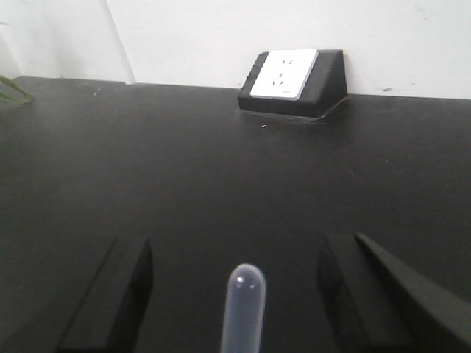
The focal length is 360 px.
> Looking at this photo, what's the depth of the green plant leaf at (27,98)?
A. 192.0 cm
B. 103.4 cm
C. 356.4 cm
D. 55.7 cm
B
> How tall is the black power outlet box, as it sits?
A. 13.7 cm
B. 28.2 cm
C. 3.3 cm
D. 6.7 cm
D
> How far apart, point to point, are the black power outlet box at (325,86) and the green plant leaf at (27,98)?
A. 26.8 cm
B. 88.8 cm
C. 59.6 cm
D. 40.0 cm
B
